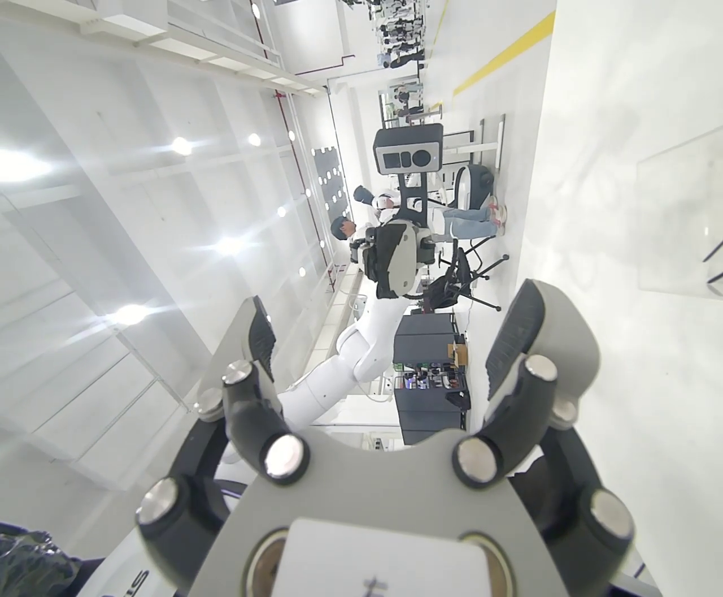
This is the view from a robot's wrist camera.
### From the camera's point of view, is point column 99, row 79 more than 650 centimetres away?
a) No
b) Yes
a

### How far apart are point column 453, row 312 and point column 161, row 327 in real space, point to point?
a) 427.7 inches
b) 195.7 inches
b

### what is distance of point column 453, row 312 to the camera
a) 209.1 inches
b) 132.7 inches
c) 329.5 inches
a

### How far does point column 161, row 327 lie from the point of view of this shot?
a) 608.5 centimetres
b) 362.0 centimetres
b

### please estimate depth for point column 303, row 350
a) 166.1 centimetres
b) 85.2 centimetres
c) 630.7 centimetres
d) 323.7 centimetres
c

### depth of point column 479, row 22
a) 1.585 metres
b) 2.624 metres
b

